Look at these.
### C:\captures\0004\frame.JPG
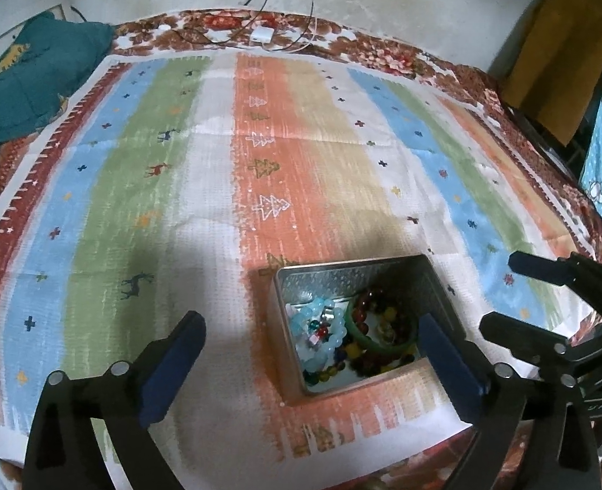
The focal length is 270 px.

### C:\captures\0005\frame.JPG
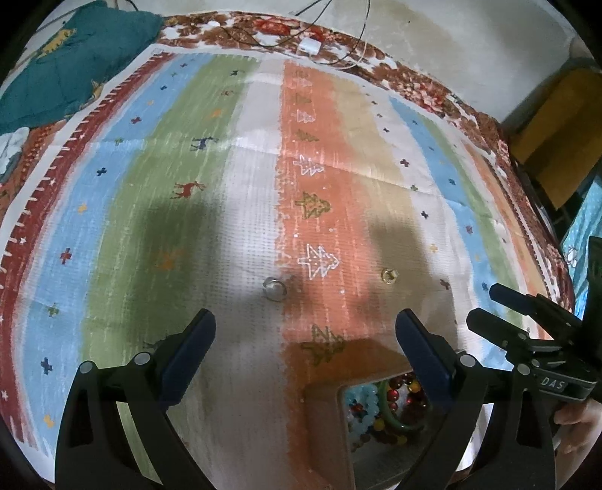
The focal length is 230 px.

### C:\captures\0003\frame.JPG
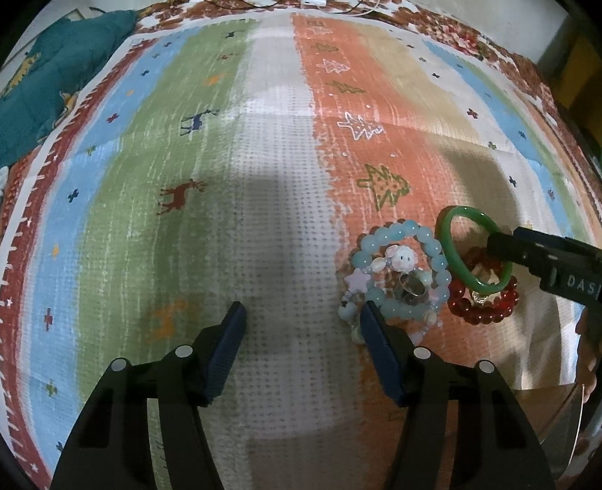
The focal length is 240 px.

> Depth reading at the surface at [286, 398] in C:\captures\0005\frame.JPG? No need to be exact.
Roughly 16 centimeters from the viewpoint.
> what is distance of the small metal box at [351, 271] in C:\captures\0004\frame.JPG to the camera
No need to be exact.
Roughly 21 centimeters.
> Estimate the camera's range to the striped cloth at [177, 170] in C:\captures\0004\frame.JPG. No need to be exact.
About 31 centimeters.
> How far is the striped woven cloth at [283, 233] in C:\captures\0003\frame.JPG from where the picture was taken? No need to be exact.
I'd say 14 centimeters.
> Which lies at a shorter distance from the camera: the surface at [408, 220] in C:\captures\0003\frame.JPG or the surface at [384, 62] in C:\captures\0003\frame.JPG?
The surface at [408, 220] in C:\captures\0003\frame.JPG, I think.
